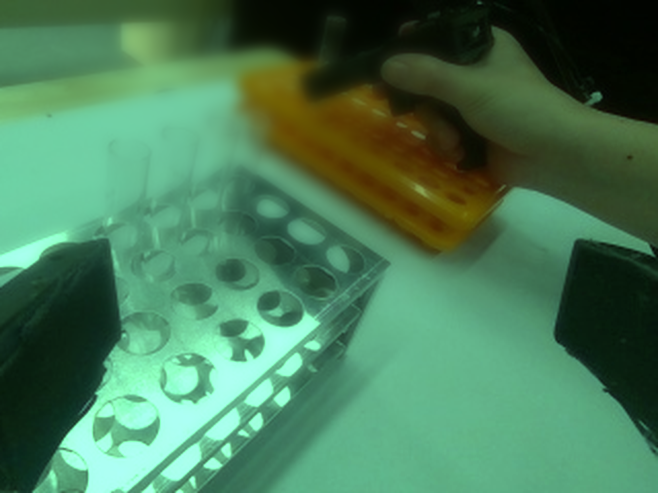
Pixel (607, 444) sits 10.4 inches from the camera.
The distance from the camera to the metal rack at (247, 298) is 6.8 inches.
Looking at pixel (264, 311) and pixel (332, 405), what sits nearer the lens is pixel (264, 311).
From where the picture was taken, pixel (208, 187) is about 8.5 inches away.
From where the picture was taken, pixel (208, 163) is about 7.8 inches away.
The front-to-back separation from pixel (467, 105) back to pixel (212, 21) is 53.2 inches.
